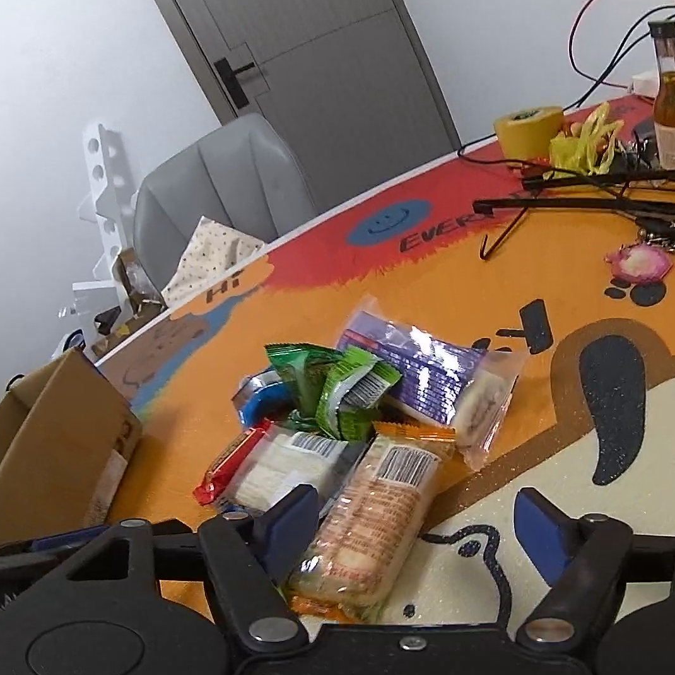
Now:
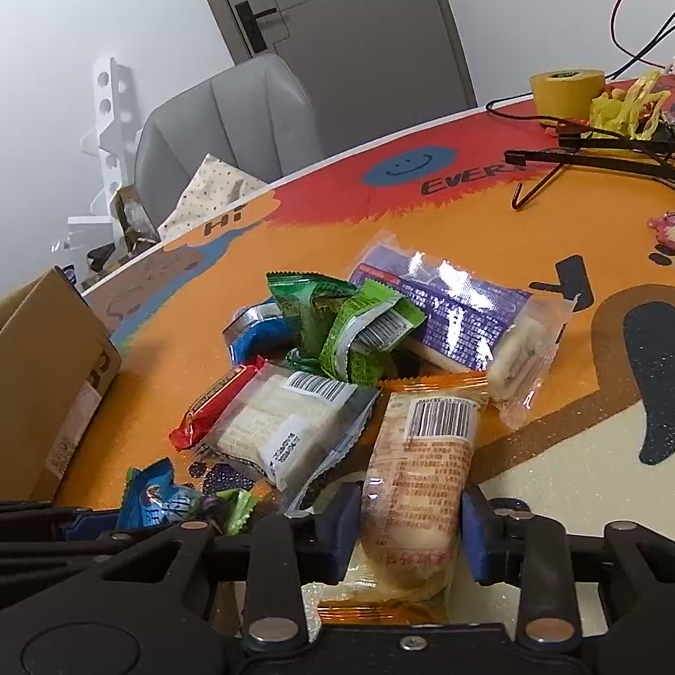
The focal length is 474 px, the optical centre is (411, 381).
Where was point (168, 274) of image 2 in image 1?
[176, 342]
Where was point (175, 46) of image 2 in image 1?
[160, 109]
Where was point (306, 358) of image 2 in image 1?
[305, 417]
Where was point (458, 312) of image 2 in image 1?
[425, 372]
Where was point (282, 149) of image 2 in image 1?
[273, 206]
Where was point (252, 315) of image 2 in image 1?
[255, 383]
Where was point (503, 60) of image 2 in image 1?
[478, 92]
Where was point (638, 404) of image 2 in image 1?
[591, 432]
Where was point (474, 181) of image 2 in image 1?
[447, 233]
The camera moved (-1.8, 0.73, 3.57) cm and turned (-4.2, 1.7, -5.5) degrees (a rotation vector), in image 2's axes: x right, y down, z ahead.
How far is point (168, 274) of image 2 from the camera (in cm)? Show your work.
In image 1: (176, 342)
Lens distortion: too large to triangulate
Depth by eye ≈ 44.4 cm
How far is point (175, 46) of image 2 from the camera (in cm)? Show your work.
In image 1: (160, 109)
Lens distortion: too large to triangulate
Depth by eye ≈ 134.6 cm
